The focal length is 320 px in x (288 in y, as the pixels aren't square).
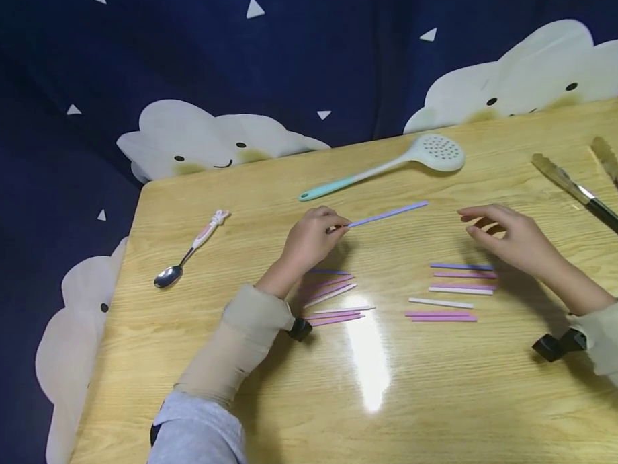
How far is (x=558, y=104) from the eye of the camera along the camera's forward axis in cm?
59.0

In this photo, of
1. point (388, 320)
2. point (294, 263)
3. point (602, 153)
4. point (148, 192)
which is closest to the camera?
point (294, 263)

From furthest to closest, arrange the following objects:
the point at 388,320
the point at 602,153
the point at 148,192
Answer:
1. the point at 148,192
2. the point at 602,153
3. the point at 388,320

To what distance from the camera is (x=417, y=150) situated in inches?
22.12

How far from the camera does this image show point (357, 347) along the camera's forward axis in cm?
44.8

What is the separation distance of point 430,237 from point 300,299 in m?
0.23

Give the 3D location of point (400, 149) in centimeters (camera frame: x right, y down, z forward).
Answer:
(18.0, -18.0, 62.5)

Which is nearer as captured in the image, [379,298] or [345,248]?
[379,298]

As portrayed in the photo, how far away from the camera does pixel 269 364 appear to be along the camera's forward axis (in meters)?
0.46

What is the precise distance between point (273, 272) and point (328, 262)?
0.14m

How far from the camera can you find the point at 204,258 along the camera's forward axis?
0.58 metres

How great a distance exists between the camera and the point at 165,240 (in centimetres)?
63.0

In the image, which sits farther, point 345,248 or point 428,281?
point 345,248

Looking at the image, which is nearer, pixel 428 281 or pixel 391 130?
pixel 428 281

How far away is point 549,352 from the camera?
1.150ft

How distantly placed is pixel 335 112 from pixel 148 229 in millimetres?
440

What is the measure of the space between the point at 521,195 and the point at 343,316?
1.192 feet

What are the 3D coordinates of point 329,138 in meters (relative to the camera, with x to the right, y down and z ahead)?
(0.041, -0.204, 0.629)

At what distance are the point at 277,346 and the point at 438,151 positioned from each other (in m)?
0.44

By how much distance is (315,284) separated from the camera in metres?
0.51

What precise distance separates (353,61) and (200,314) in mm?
496

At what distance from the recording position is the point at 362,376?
0.43 metres

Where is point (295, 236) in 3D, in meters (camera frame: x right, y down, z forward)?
(-0.018, 0.007, 0.428)
